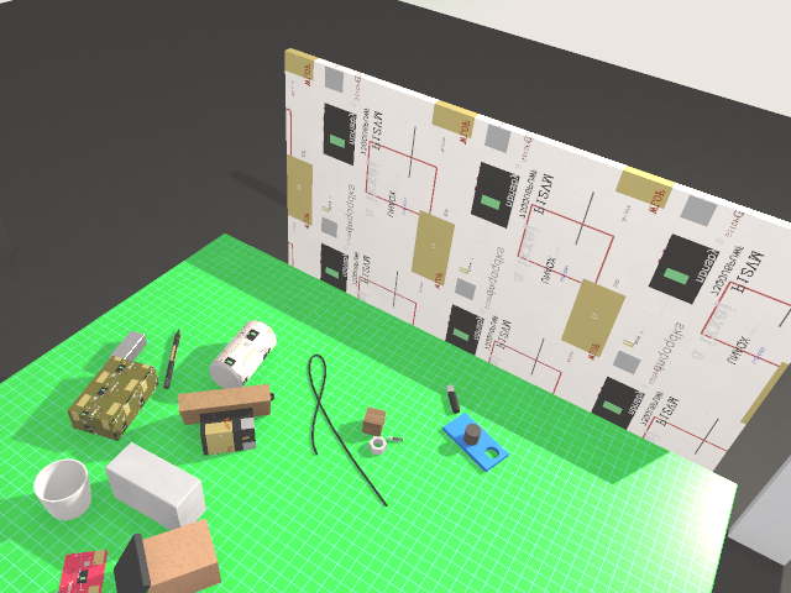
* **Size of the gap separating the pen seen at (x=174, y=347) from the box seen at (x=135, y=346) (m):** 0.047 m
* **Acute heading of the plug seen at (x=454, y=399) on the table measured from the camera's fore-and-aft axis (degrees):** 14°
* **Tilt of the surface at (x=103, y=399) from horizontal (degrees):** 0°
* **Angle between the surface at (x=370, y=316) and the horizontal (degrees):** 0°
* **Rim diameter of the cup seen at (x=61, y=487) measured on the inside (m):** 0.064 m
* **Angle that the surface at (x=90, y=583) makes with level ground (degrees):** 0°
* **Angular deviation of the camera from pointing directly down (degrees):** 49°
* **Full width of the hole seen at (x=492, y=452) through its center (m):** 0.023 m
